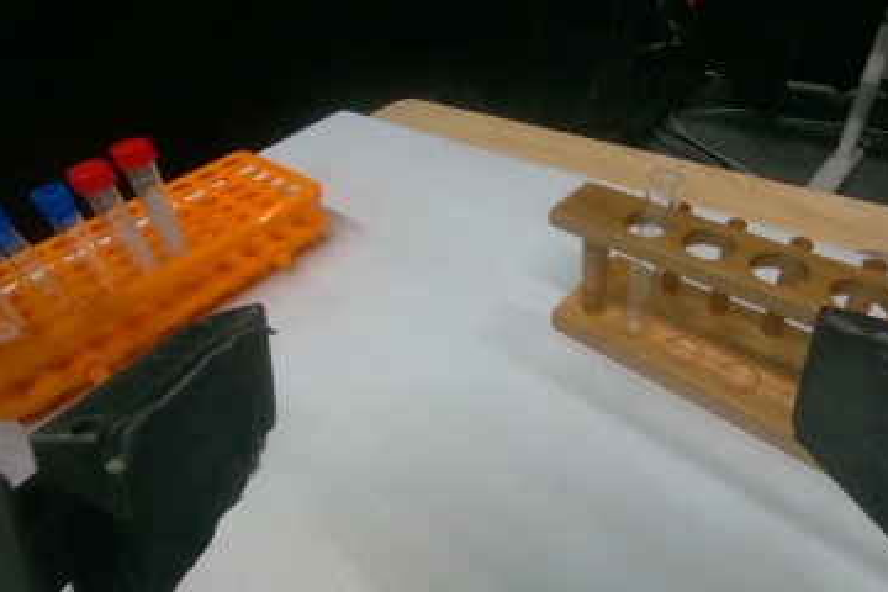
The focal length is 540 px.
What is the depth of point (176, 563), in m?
0.06
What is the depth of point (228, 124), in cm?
110.9
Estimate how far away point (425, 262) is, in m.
0.39
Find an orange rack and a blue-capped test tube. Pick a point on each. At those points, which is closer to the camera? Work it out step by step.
Orange rack: at (250, 215), depth ≈ 38.1 cm
Blue-capped test tube: at (53, 198), depth ≈ 28.1 cm
Comparison: 28.1 < 38.1
Answer: blue-capped test tube
